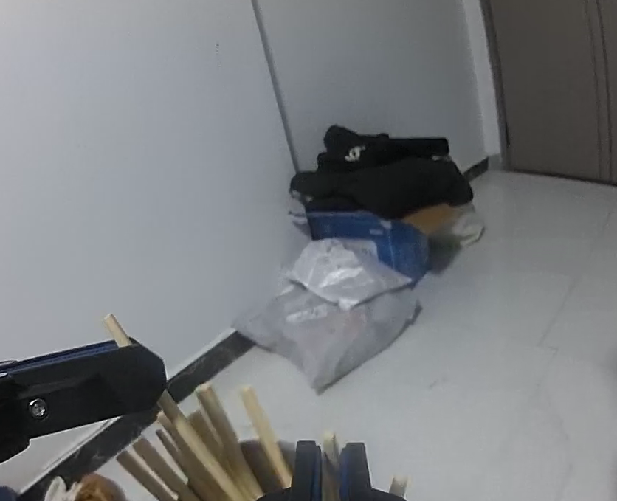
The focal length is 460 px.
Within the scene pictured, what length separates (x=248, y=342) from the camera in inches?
51.73

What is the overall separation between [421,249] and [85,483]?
3.811 ft

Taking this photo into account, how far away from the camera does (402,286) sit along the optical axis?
1266 mm

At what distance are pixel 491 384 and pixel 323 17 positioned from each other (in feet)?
4.105

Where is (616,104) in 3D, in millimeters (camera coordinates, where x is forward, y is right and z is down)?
(1792, 1476, -803)

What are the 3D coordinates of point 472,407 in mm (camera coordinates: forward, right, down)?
(910, 363, 337)

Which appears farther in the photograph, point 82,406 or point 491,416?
point 491,416

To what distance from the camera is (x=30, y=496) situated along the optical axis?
32.99 inches

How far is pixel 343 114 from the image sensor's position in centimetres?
154.2

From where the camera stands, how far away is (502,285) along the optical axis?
1.334m

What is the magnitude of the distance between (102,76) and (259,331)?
0.796 m

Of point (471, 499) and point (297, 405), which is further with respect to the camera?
point (297, 405)

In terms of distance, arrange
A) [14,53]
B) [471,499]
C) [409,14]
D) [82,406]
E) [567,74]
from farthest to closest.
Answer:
1. [567,74]
2. [409,14]
3. [14,53]
4. [471,499]
5. [82,406]

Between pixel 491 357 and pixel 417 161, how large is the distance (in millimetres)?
625

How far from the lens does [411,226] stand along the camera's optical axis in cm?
129.5

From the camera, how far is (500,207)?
1.905m

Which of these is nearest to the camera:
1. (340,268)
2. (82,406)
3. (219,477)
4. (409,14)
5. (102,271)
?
(82,406)

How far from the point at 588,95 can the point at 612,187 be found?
1.592 ft

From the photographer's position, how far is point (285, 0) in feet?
4.210

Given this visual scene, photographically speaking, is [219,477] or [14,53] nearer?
[219,477]

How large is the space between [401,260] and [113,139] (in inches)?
34.34

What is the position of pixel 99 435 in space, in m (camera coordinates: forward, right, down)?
(0.996, -0.540, 0.444)

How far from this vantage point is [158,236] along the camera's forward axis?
1101 mm
